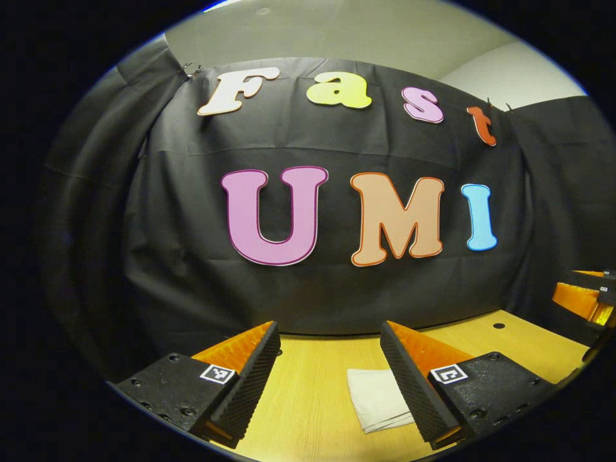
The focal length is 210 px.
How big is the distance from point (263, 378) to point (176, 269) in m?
0.655

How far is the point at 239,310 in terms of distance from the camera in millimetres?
621

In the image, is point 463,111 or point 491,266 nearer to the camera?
point 491,266

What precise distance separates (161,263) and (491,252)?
1.247 m

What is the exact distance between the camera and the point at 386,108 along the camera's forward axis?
64.0 cm

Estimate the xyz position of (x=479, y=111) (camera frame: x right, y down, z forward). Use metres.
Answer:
(0.950, -0.819, 0.670)

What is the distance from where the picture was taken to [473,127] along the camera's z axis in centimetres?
65.5

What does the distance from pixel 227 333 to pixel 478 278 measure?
993 millimetres

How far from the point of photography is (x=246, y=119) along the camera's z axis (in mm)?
619

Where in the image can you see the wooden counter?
[308, 392]

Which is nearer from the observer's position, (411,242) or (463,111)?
(411,242)

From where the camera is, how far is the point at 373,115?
0.633 metres

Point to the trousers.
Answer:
(378, 399)

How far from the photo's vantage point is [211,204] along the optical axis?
1.917 ft

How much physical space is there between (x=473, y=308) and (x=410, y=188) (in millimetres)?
630

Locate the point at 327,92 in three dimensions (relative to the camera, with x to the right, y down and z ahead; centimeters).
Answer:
(5.5, -63.5, 65.1)

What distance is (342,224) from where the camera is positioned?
0.572 m

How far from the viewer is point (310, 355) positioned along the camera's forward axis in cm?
53.7
